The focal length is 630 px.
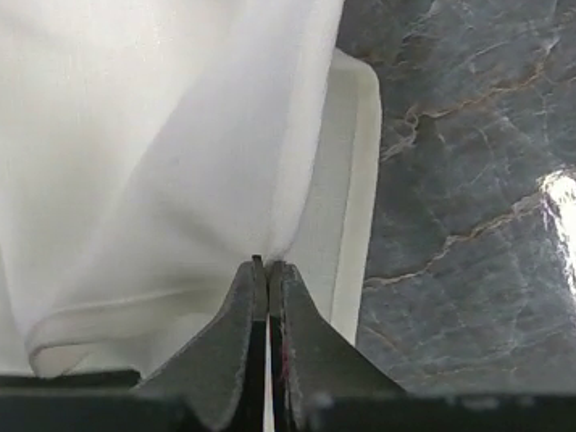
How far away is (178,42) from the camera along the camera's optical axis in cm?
22.4

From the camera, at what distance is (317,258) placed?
0.724 ft

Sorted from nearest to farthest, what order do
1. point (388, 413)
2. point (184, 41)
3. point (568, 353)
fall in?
point (388, 413) → point (568, 353) → point (184, 41)

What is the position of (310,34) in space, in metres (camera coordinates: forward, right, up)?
(0.200, 0.007, 0.058)

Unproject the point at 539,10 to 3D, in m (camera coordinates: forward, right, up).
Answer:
(0.194, 0.078, 0.064)

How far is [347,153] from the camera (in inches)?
8.44

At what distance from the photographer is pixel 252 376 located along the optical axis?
8.5cm

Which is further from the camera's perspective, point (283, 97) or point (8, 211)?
point (8, 211)

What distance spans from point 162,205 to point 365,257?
0.240 feet

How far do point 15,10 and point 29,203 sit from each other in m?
0.075

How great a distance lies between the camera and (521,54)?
0.197 metres

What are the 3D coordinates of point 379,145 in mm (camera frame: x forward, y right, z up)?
(212, 31, 24)

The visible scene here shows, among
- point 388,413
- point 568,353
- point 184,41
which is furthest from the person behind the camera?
point 184,41

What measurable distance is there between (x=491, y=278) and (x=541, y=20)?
0.272 ft

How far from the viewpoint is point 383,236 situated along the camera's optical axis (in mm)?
214

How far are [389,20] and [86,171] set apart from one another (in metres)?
0.123

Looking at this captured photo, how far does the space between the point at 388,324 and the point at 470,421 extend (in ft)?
0.609

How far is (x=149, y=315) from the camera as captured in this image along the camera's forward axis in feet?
0.757

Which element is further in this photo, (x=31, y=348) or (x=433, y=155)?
(x=31, y=348)

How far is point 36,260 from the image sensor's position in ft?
0.778

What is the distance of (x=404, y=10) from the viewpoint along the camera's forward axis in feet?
0.676

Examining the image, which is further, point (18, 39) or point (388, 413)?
point (18, 39)

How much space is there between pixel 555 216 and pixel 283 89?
0.314 ft
